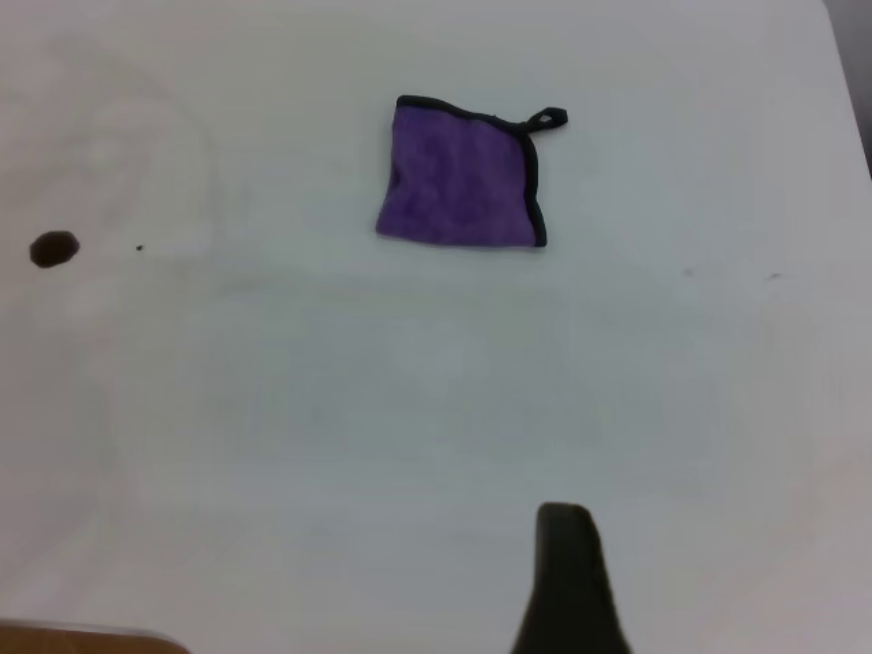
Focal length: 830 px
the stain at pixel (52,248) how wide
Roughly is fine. About 31mm.
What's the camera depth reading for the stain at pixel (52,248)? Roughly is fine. About 556mm.
